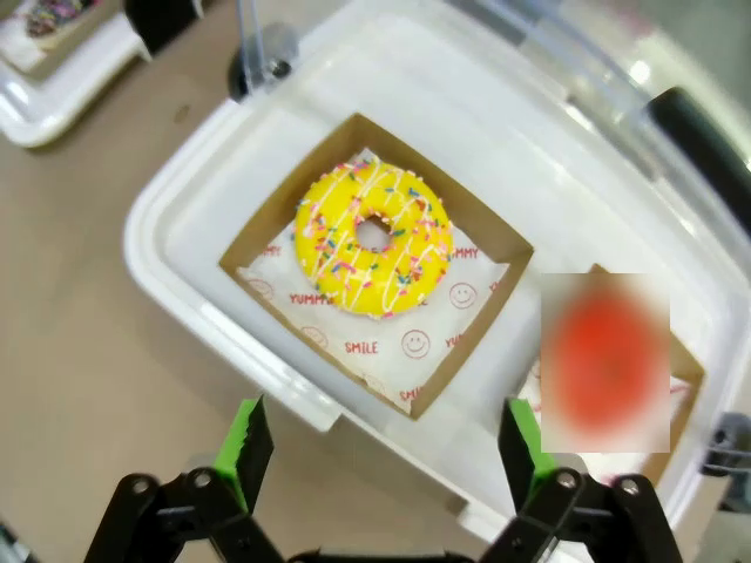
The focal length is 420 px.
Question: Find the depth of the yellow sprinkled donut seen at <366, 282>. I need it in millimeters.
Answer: 227mm

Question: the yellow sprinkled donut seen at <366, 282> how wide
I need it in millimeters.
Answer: 90mm

